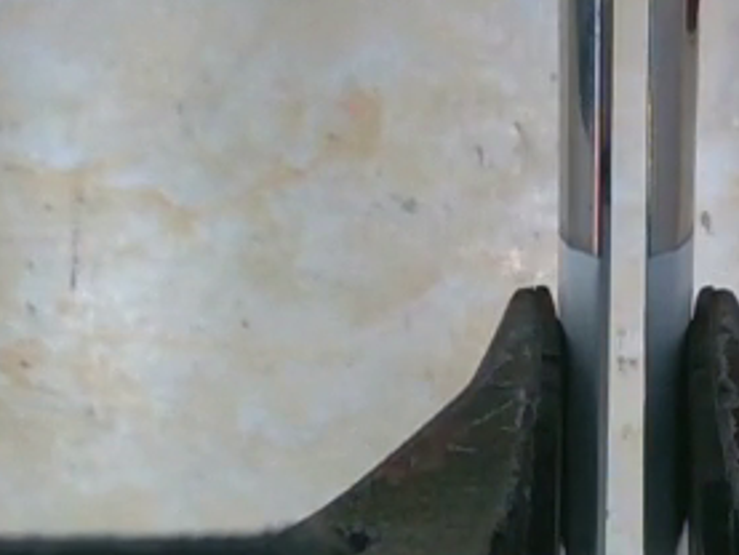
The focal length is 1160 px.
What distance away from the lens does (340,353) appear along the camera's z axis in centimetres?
30.8

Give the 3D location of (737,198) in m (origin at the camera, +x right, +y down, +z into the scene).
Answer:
(0.087, -0.018, 0.265)

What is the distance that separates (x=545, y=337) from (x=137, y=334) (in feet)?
0.707

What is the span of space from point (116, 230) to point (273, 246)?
41 millimetres

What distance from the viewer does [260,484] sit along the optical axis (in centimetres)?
32.5

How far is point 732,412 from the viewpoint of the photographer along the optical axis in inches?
3.83

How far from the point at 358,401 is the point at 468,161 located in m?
0.070

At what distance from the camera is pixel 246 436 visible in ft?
1.057

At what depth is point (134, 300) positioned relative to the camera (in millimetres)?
320

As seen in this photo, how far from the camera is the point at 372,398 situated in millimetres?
309

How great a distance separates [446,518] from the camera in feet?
0.261

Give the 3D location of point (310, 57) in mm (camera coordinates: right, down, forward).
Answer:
(-13, -53, 288)

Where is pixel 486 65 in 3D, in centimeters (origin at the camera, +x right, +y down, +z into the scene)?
(2.8, -5.1, 27.5)

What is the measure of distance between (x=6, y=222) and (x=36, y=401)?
4.8cm

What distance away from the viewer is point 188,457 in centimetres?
32.9

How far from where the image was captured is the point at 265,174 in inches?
11.81

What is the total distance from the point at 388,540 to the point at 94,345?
261 millimetres
